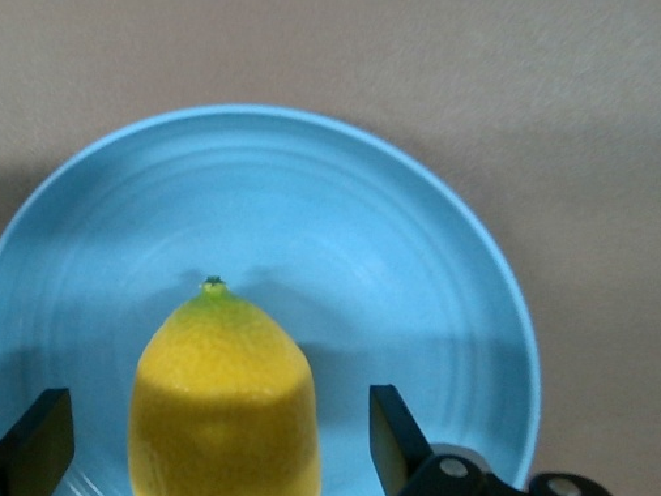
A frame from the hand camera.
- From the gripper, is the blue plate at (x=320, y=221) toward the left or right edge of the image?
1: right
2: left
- 1
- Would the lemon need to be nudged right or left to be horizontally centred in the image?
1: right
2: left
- 1
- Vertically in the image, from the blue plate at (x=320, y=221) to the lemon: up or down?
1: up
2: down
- 2
